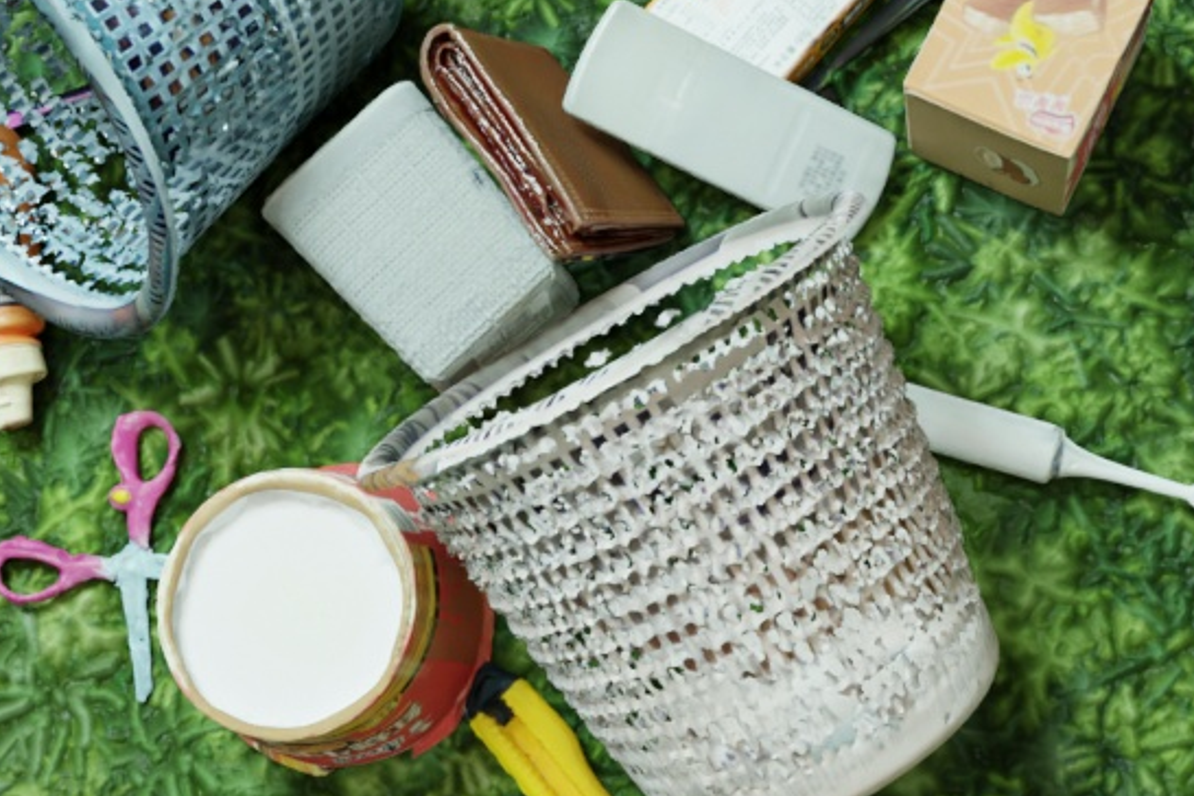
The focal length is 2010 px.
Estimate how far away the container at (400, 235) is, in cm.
91.2
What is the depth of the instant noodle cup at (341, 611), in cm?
85.8
